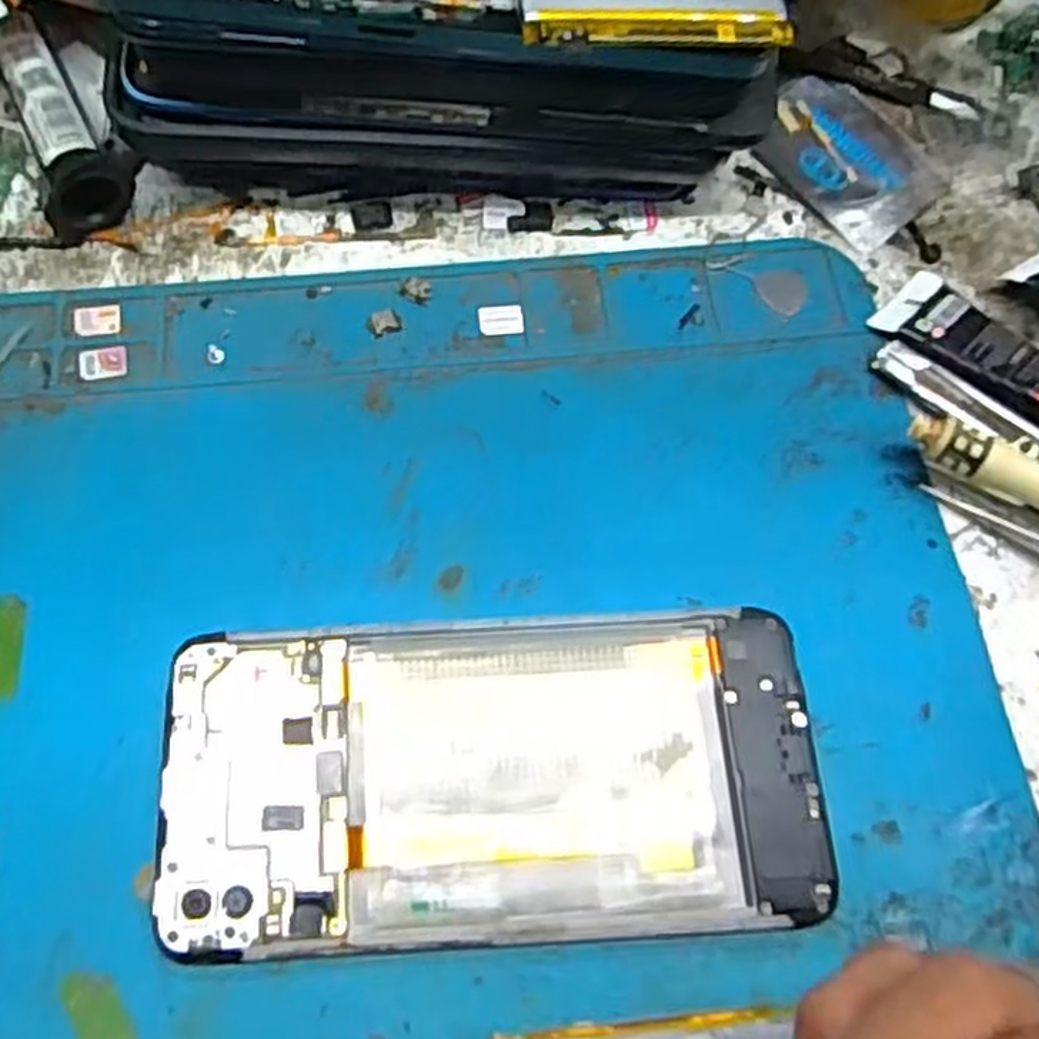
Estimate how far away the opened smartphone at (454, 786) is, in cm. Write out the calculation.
Opposite edges: (156, 816), (820, 777)
True span parallel to the image plane ≈ 15.4 cm
Span in the image = √((820 − 156)² + (816 − 777)²) = 665 px
Focal length ≈ 980 px
Depth = focal length × true span / span in the image = 980 × 15.4 / 665 = 22.7 cm
